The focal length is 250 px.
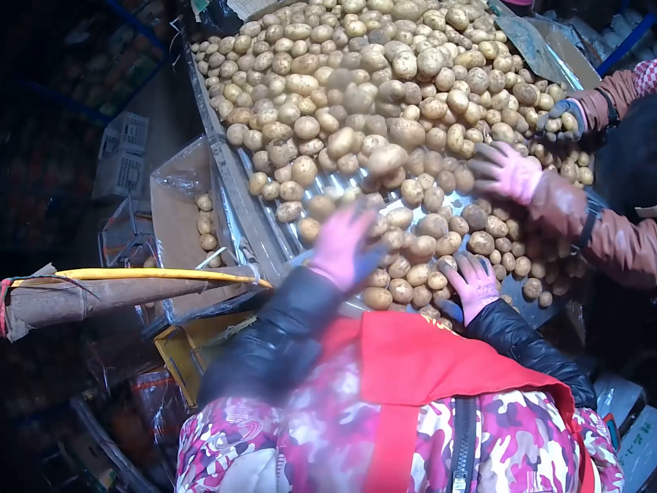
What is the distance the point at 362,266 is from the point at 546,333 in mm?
696

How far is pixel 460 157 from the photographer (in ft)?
1.477

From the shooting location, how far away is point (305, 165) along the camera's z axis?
479 mm

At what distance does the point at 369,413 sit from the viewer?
15.0cm

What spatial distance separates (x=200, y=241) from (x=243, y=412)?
0.658m

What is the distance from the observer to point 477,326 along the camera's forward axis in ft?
1.307

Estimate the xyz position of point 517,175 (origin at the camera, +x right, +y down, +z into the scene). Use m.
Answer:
(0.348, -0.136, 0.363)

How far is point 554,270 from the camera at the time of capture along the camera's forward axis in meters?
0.420

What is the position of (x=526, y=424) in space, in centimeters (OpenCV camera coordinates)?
(14.0, 13.0, 10.5)

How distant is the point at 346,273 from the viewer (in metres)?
0.383

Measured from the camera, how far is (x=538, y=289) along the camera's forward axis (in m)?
0.414

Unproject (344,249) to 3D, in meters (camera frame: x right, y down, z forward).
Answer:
(0.025, 0.005, 0.385)

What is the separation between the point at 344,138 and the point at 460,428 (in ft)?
1.549

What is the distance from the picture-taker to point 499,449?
0.098 m

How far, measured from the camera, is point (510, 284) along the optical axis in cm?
47.2

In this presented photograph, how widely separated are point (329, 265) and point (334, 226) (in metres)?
0.064
